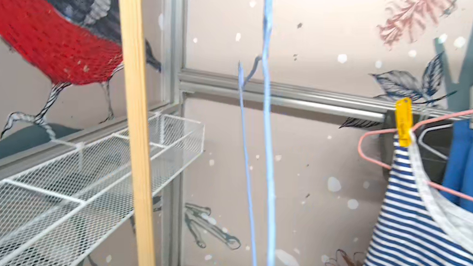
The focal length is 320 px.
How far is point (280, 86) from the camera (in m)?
0.608
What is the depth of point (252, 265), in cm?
77.8
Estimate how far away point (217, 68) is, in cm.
63.9
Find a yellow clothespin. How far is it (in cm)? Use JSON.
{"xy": [403, 105], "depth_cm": 39.7}
